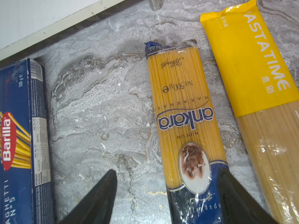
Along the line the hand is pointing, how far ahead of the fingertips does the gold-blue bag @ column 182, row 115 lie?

98 mm.

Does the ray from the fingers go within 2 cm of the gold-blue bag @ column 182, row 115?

No.

